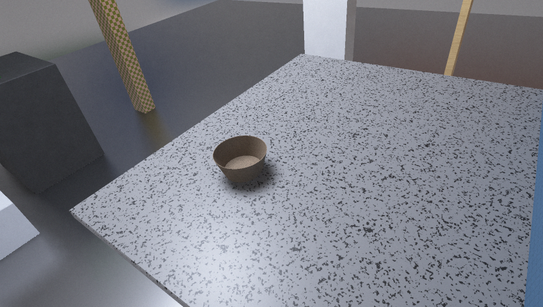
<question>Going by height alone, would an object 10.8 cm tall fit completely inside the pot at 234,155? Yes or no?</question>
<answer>no</answer>
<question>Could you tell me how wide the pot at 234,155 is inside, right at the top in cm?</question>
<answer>13.4 cm</answer>
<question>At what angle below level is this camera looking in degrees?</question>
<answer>38 deg</answer>
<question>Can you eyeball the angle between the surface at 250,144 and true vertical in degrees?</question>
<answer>17 deg</answer>
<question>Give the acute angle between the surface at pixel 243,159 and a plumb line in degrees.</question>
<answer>89 deg</answer>
